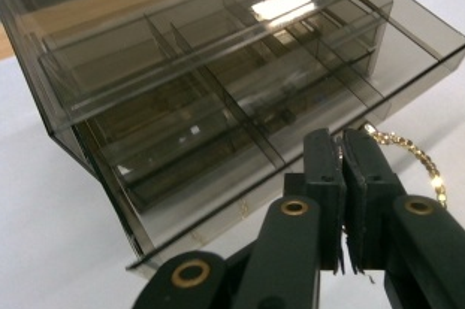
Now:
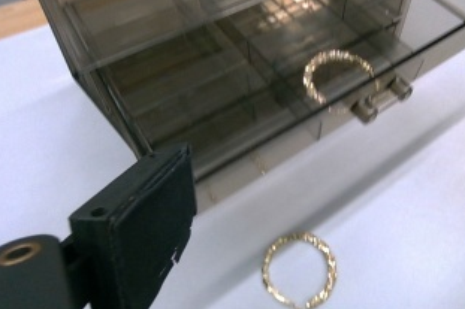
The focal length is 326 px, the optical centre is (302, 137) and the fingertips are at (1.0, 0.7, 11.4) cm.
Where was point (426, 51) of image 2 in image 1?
[395, 96]
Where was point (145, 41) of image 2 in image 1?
[125, 94]
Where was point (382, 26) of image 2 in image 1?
[351, 60]
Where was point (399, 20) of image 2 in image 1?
[374, 50]
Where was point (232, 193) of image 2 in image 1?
[219, 234]
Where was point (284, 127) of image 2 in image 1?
[265, 177]
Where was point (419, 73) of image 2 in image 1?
[389, 114]
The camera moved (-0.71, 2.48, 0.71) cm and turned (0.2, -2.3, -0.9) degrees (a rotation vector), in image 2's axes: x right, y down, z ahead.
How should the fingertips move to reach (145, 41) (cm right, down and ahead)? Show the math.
Same point in image 1: (125, 94)
Lens distortion: small
Corrected for the turn = (125, 94) rotated by (-0.2, 2.3, 0.9) degrees = (142, 93)
Disparity in y = 93 - 41 = 52 px
Pixels from centre = 93 - 137 = -44 px
Depth = (focal length × move down - pixels from centre × move ahead) / disparity = (326 × 2.48 - (-44) × 0.71) / 52 = (808.48 - (-31.24)) / 52 = 839.72 / 52 = 16.1 cm
Right of the camera = (x - centre x) × depth / focal length = (145 - 302) × 16.1 / 326 = -7.8 cm
Down from the camera = (y - centre y) × depth / focal length = (41 - 137) × 16.1 / 326 = -4.7 cm
From the fingertips = (right, down, depth) - fingertips = (-7.8, -4.7, 16.1) - (1.0, 0.7, 11.4) = (-8.8, -5.4, 4.7) cm
Would closing now pinch that exact spot? no
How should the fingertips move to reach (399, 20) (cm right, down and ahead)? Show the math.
Same point in image 1: (374, 50)
Lens distortion: small
Corrected for the turn = (374, 50) rotated by (-0.2, 2.3, 0.9) degrees = (389, 52)
Disparity in y = 52 - 20 = 32 px
Pixels from centre = 52 - 137 = -85 px
Depth = (focal length × move down - pixels from centre × move ahead) / disparity = (326 × 2.48 - (-85) × 0.71) / 32 = (808.48 - (-60.35)) / 32 = 868.83 / 32 = 27.2 cm
Right of the camera ≈ 8.2 cm
Down from the camera ≈ -9.9 cm
From the fingertips = (right, down, depth) - fingertips = (8.2, -9.9, 27.2) - (1.0, 0.7, 11.4) = (7.2, -10.6, 15.8) cm
Would closing now pinch that exact spot? no
